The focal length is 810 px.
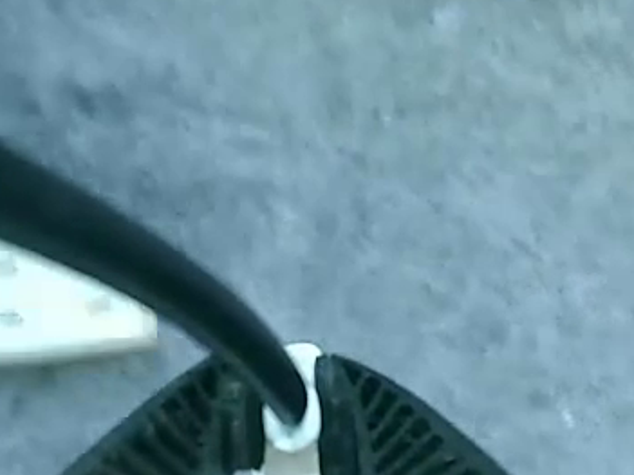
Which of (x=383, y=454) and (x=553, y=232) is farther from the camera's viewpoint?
(x=553, y=232)

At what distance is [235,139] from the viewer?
21.4 centimetres

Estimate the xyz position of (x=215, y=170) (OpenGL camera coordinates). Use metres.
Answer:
(-0.026, 0.018, -0.214)

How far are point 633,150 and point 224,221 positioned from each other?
0.107m

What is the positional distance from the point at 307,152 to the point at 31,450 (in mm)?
105

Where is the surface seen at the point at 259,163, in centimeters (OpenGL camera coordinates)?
(-1.5, 1.9, -21.3)

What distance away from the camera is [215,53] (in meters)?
0.215

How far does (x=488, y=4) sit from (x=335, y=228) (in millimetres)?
71

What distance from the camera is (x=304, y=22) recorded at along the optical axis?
0.214m

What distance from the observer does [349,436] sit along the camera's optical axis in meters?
0.114

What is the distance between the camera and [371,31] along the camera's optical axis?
212mm

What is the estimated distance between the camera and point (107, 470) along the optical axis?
0.097 meters

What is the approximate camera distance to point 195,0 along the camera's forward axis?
216 mm

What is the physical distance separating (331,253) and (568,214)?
0.062 meters

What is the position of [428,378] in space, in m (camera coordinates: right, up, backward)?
(0.029, -0.036, -0.209)

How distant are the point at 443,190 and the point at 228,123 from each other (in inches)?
2.32

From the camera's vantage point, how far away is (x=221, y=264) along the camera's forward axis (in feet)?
0.699

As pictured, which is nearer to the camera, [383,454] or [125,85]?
[383,454]

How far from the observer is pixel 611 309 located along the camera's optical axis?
8.10 inches

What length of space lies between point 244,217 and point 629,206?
0.099 m

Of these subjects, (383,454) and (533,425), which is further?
(533,425)
